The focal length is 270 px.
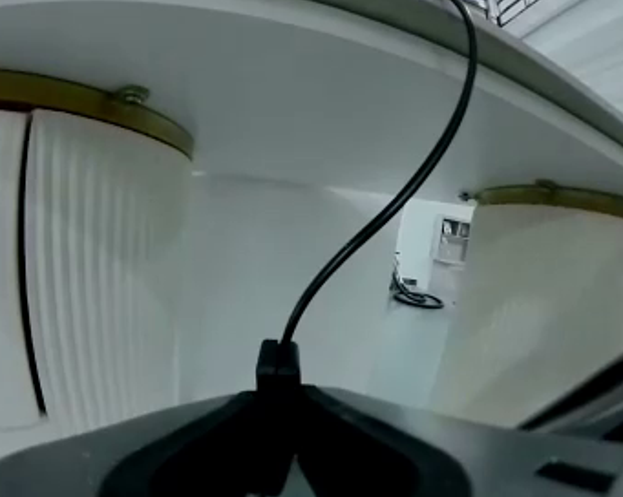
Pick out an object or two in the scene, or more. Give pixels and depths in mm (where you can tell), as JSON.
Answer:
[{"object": "cord", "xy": [411, 185]}, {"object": "small black inline switch", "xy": [276, 377], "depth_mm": 92}]

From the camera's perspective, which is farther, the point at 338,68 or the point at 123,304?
the point at 123,304

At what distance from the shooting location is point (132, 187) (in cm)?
19.1

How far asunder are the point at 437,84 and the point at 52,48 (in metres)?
0.209

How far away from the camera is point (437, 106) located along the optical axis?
0.160 meters

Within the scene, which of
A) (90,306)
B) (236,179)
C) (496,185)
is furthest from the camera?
(236,179)

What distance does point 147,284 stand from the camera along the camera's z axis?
0.730 feet

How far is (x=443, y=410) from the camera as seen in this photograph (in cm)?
38.0

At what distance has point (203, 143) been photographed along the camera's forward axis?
32.1 centimetres

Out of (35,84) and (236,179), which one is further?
(236,179)

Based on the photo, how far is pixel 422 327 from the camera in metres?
2.096

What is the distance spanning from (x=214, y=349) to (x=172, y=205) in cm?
49.2

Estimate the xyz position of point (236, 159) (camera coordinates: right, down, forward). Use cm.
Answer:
(-11.6, -14.2, 41.7)

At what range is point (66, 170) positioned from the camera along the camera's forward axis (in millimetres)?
137

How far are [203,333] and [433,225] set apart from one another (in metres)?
3.574

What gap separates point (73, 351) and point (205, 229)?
1.523 feet

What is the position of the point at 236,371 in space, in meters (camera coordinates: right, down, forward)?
(-0.186, 0.319, 0.654)

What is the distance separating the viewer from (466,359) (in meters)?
0.359
